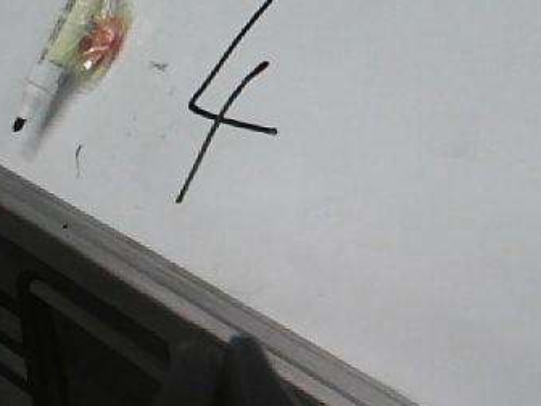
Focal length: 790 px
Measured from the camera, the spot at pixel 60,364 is 22.4 in away.
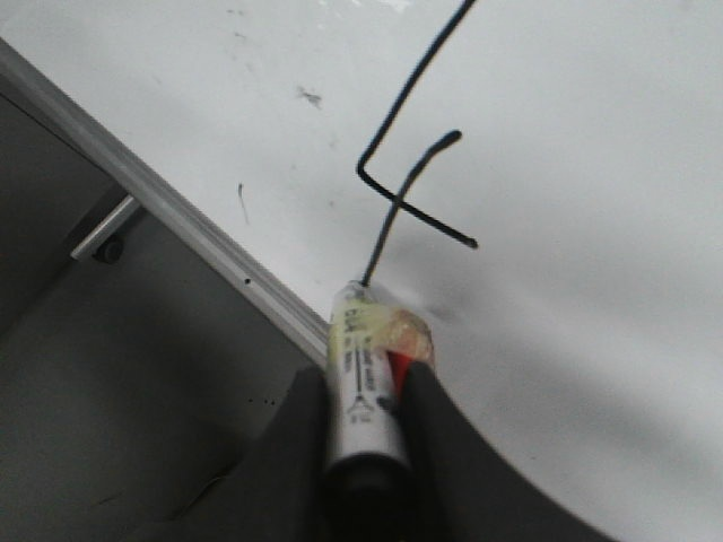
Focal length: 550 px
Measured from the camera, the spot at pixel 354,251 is 8.2 in away.
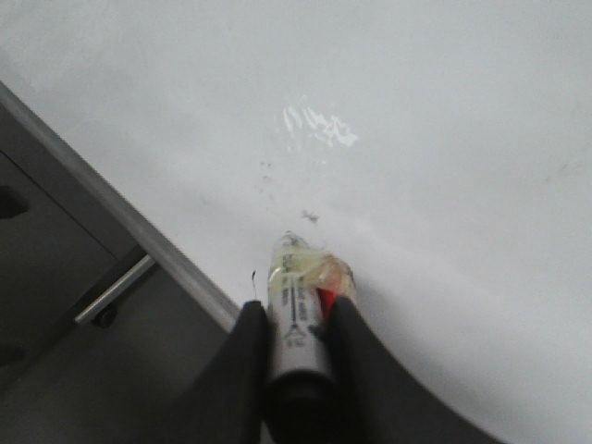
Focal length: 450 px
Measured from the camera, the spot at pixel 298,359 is 3.6 in away.
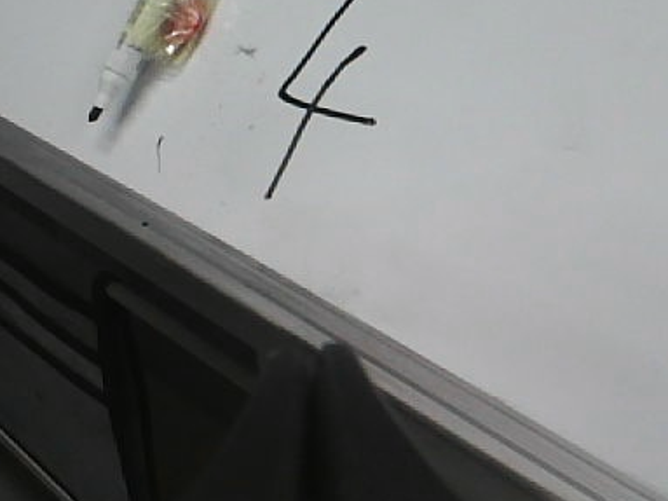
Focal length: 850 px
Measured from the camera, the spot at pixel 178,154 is 14.9 in away.
